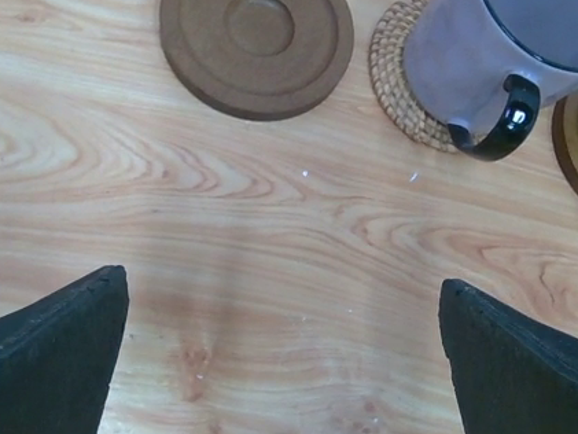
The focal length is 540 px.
Find the depth of the surface at column 304, row 260.

28.4 cm

I need the actual distance from the surface at column 148, row 13 to the surface at column 304, row 260, not the on-screen one.

16.1 cm

What distance separates the surface at column 148, row 13 from the camera?

29.7 cm

I'd like the distance from the camera to the surface at column 570, row 98.

33.5 cm

